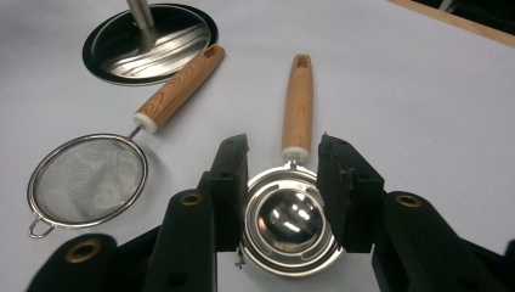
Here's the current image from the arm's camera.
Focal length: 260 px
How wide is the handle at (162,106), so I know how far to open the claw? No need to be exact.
About 0.02 m
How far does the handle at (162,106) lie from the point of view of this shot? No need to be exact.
About 0.21 m
